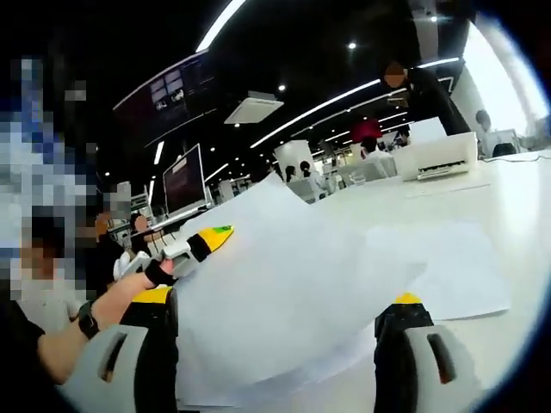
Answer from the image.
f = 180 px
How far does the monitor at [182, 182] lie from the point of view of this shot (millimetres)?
697
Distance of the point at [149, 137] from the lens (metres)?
0.645
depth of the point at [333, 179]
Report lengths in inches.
144.6
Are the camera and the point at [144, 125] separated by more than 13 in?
yes
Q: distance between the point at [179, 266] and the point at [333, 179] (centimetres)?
380.6
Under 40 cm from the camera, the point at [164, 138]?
no
